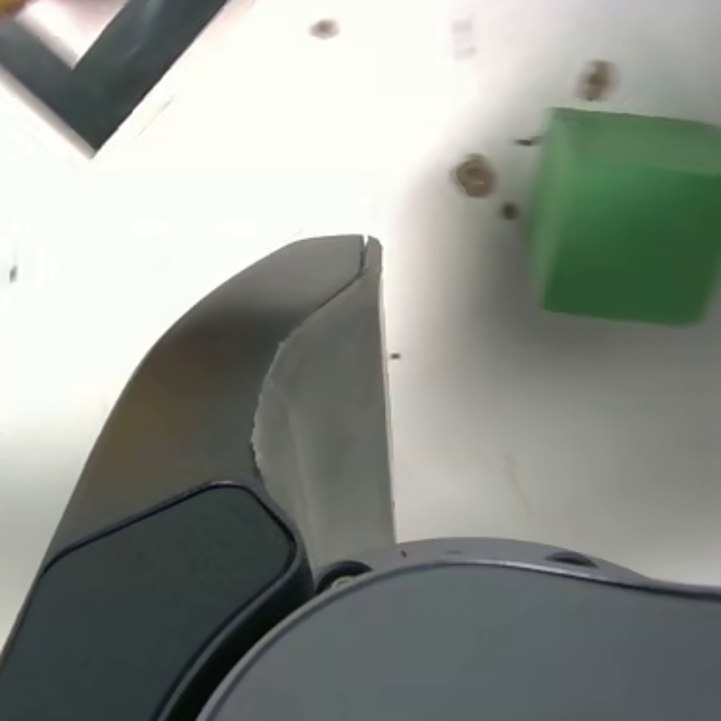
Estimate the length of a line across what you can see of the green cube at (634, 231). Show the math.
Real span ≈ 5.3 cm
Opposite edges: (622, 322), (651, 117)
Span in pixels = √((651 − 622)² + (322 − 117)²) = 207 px
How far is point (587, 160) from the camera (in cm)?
16.3
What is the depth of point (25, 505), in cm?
29.2
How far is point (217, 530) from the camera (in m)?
0.070
